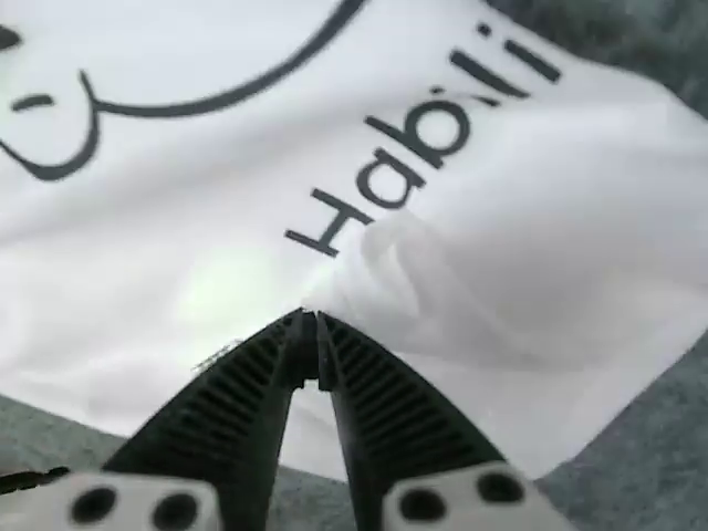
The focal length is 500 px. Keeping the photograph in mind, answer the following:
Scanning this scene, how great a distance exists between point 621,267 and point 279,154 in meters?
0.083

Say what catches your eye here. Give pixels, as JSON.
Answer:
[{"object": "white shirt", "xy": [222, 254]}]

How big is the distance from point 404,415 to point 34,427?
18.6cm

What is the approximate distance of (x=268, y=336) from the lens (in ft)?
0.394

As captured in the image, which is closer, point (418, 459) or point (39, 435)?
point (418, 459)

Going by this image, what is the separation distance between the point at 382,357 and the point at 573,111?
0.066 meters

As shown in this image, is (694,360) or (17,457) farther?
(17,457)

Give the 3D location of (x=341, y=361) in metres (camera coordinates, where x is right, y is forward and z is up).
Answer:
(-0.001, 0.113, -0.023)

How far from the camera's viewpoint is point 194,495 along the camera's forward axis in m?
0.074

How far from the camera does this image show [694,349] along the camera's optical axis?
14.4 cm

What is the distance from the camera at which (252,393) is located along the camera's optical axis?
10.1 cm

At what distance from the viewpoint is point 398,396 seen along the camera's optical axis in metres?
0.101

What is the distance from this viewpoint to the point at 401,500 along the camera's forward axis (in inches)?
2.97

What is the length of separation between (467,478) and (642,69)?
0.088m

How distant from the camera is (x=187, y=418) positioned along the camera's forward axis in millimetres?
94

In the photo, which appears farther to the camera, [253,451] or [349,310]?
[349,310]

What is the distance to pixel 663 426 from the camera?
6.41 inches

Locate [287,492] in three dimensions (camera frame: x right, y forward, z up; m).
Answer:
(-0.026, 0.213, -0.098)
